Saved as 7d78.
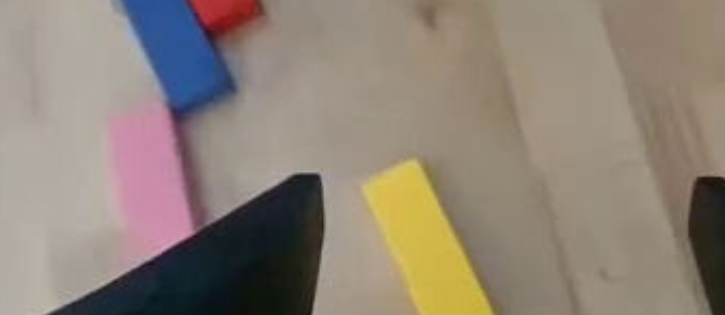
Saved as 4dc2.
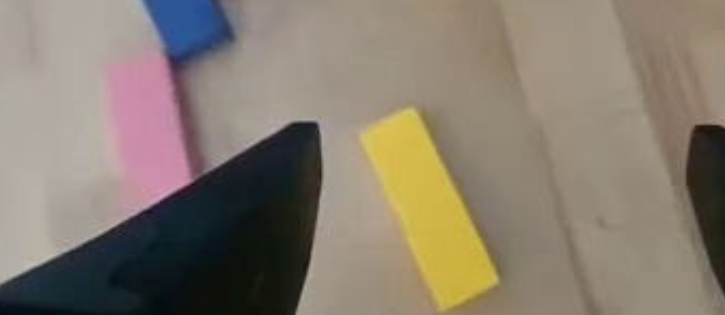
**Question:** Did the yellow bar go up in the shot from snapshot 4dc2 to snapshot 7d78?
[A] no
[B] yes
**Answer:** [A]

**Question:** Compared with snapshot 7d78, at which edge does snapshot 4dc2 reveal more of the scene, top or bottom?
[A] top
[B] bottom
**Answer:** [B]

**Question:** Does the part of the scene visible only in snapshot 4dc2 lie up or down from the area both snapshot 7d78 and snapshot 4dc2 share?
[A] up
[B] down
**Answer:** [B]

